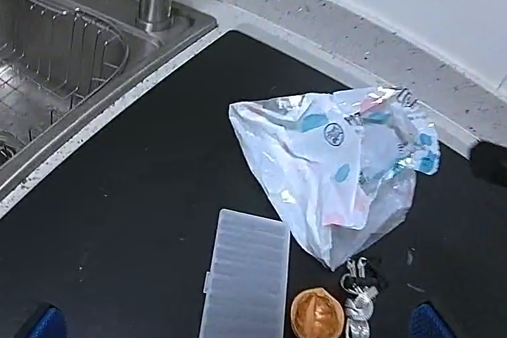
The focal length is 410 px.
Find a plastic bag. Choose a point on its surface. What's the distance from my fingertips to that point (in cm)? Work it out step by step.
Where the fingertips would meet: pixel (233, 298), depth ≈ 13.1 cm
Plastic bag: pixel (334, 160), depth ≈ 26.9 cm
Forward = object depth − fingertip depth = 26.9 − 13.1 = 13.8 cm
Right of the fingertips ≈ 6.7 cm
Down from the fingertips ≈ -5.5 cm
Straight-line distance = √(forward² + right² + down²) = √(13.8² + 6.7² + (-5.5)²) = 16.3 cm
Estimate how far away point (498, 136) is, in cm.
39.5
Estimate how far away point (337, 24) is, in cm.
42.0
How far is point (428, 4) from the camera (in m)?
0.36
